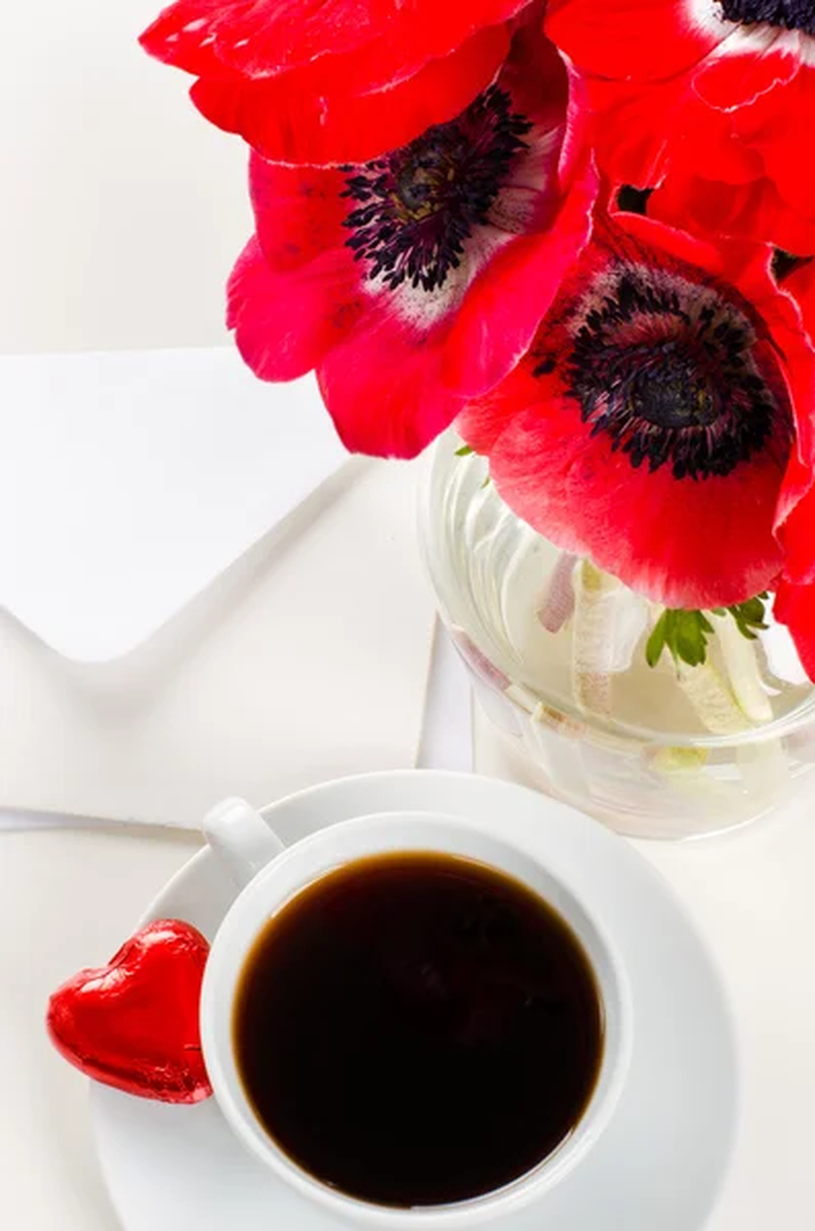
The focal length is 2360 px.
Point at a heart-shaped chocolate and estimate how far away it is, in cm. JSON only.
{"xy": [138, 1016], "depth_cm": 52.4}
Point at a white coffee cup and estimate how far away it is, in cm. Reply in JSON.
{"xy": [304, 870], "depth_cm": 52.5}
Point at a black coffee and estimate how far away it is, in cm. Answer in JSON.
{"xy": [419, 1030], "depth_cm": 53.1}
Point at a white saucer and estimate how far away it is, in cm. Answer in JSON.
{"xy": [653, 1098], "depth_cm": 52.5}
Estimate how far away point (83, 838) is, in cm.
57.2
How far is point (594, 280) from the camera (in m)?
0.410
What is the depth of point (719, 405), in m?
0.421
